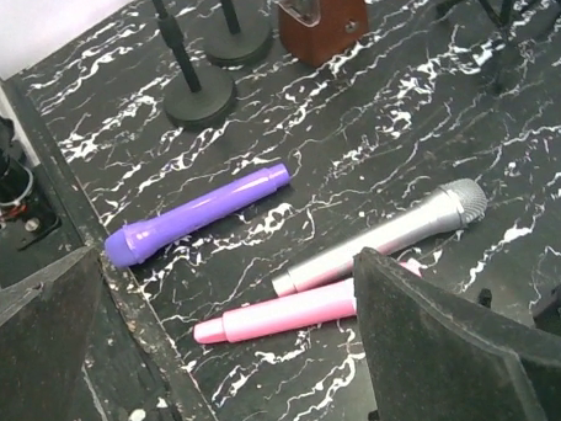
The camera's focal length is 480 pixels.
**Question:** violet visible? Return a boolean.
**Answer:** True

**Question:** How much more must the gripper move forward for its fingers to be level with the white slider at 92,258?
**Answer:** No white slider in this image.

